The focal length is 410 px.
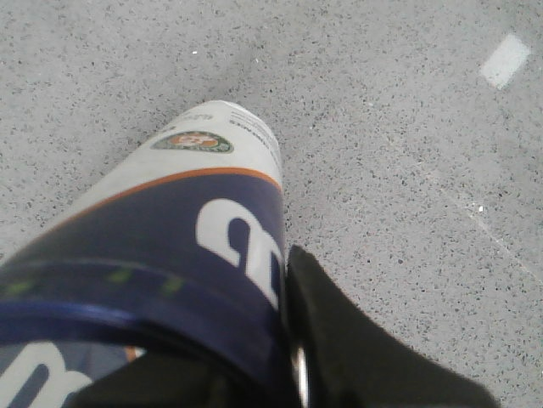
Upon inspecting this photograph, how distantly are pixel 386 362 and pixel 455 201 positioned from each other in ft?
0.88

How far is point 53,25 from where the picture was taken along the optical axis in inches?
11.28

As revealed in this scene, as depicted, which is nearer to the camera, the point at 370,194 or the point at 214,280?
the point at 214,280

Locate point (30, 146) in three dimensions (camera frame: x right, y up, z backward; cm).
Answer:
(-15.6, 2.5, -27.1)

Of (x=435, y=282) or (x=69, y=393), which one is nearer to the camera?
(x=69, y=393)

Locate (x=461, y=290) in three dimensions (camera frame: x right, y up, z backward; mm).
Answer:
(134, -74, -297)

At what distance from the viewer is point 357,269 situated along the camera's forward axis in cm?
28.8

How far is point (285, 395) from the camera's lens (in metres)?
0.08

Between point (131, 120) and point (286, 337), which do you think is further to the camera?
point (131, 120)

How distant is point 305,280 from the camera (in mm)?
97

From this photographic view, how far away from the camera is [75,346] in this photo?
0.263 feet

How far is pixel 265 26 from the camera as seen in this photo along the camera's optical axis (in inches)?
12.17

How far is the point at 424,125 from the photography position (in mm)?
314

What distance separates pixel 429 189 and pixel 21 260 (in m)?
0.28

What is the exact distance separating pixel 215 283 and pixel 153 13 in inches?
10.64

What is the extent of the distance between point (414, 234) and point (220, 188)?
0.738ft

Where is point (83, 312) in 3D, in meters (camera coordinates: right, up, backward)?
(-0.031, -0.021, -0.068)

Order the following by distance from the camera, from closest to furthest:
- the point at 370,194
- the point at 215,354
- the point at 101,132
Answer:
the point at 215,354
the point at 101,132
the point at 370,194

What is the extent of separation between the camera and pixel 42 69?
0.920 feet

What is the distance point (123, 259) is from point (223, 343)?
23mm

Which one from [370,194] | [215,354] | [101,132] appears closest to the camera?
[215,354]

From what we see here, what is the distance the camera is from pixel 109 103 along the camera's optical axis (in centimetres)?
28.3
